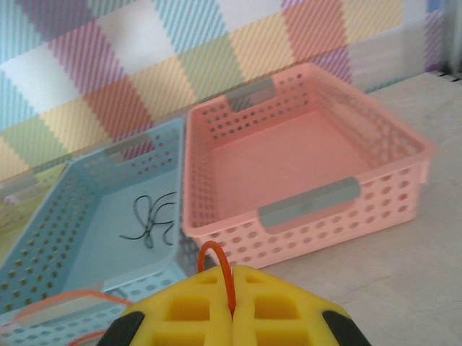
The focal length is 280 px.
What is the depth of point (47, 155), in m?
0.526
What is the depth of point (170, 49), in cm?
44.3
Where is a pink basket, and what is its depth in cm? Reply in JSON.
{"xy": [300, 167], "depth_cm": 37.6}
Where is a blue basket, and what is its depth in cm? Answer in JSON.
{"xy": [71, 249], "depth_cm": 39.2}
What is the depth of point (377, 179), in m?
0.220
